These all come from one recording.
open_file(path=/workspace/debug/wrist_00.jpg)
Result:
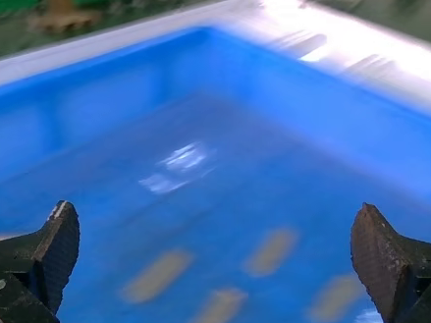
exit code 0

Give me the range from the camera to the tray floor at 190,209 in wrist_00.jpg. 321 mm.
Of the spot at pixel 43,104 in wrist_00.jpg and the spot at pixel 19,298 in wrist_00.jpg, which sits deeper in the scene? The spot at pixel 43,104 in wrist_00.jpg.
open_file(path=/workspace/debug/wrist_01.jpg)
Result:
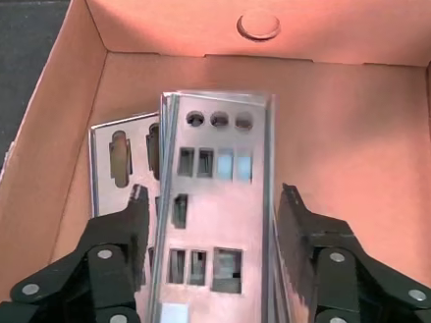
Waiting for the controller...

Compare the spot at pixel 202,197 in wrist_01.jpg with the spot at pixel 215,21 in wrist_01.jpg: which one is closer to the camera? The spot at pixel 202,197 in wrist_01.jpg.
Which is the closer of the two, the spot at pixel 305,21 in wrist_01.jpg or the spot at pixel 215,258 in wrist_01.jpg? The spot at pixel 215,258 in wrist_01.jpg.
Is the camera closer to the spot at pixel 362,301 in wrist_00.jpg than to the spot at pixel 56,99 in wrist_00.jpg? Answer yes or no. Yes.
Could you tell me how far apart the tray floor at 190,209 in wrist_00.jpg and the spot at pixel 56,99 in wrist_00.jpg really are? 147 mm.
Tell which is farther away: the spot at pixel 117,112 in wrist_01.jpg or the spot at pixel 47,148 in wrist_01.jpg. The spot at pixel 117,112 in wrist_01.jpg.
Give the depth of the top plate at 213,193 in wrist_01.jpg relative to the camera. 180 mm.
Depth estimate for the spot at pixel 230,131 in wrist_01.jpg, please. 193 mm.
